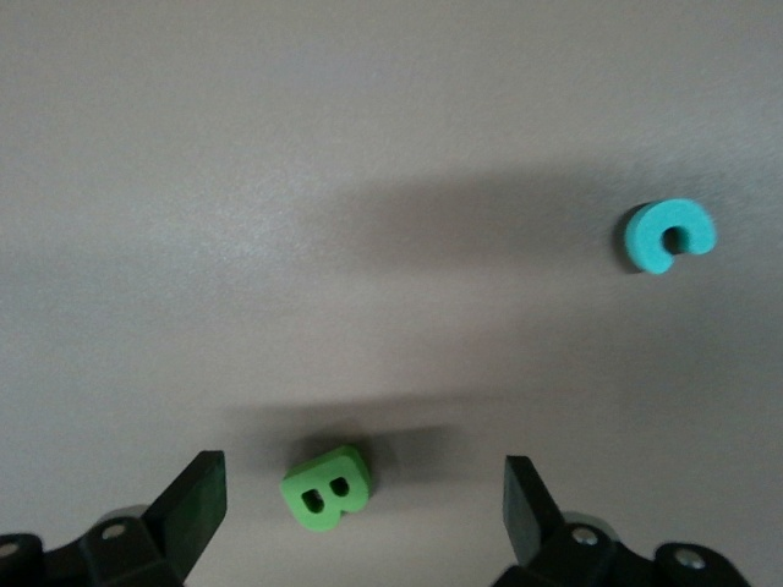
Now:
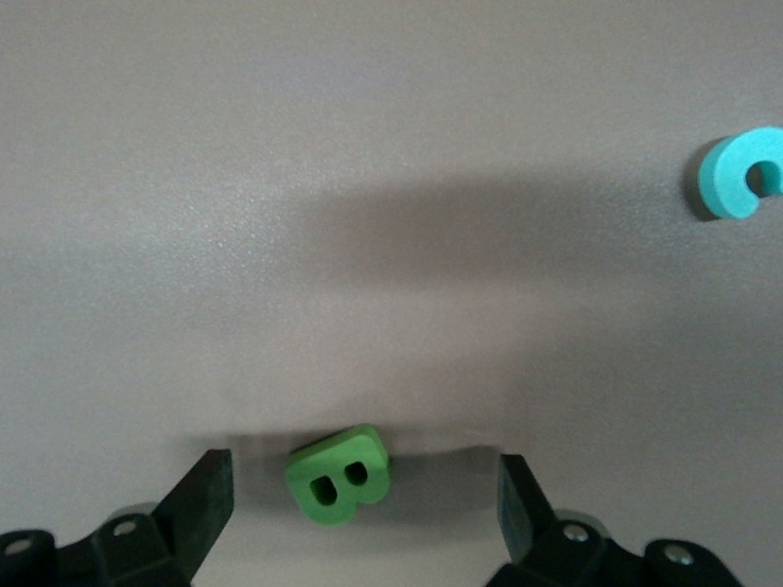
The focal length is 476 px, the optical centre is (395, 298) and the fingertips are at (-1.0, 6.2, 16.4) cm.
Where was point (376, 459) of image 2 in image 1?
[356, 475]
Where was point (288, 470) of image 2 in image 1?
[282, 482]
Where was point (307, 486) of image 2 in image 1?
[299, 496]
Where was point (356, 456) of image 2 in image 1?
[339, 473]
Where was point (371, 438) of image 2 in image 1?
[352, 458]
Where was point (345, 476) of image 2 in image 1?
[331, 489]
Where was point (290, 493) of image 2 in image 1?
[283, 500]
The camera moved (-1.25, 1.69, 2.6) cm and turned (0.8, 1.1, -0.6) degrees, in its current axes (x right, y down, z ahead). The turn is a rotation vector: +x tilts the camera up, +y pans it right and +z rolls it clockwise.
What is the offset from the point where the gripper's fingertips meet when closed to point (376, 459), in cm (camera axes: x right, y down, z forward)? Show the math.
In image 1: (356, 475)
Lens distortion: small
Corrected for the turn = (356, 475) rotated by (-0.8, -1.1, 0.6) degrees = (345, 482)
Disparity in x = 345 - 376 = -31 px
Pixels from centre = 345 - 395 = -50 px
Depth = (focal length * move right - pixels from centre * move ahead) / disparity = (476 * (-1.25) - (-50) * 2.6) / (-31) = (-595 - (-130)) / (-31) = -465 / (-31) = 15.0 cm
Right of the camera = (x - centre x) * depth / focal length = (376 - 395) * 15.0 / 476 = -0.6 cm
Down from the camera = (y - centre y) * depth / focal length = (459 - 298) * 15.0 / 476 = 5.1 cm
From the fingertips = (right, down, depth) - fingertips = (-0.6, 5.1, 15.0) - (-1.0, 6.2, 16.4) = (0.4, -1.1, -1.4) cm
Between the fingers? maybe
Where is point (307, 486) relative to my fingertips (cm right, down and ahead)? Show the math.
In image 1: (299, 496)
Lens distortion: small
Corrected for the turn = (299, 496) rotated by (-0.8, -1.1, 0.6) degrees = (287, 504)
Disparity in x = 287 - 307 = -20 px
Pixels from centre = 287 - 395 = -108 px
Depth = (focal length * move right - pixels from centre * move ahead) / disparity = (476 * (-1.25) - (-108) * 2.6) / (-20) = (-595 - (-280.8)) / (-20) = -314.2 / (-20) = 15.7 cm
Right of the camera = (x - centre x) * depth / focal length = (307 - 395) * 15.7 / 476 = -2.9 cm
Down from the camera = (y - centre y) * depth / focal length = (486 - 298) * 15.7 / 476 = 6.2 cm
From the fingertips = (right, down, depth) - fingertips = (-2.9, 6.2, 15.7) - (-1.0, 6.2, 16.4) = (-1.9, 0.0, -0.7) cm
Between the fingers? yes
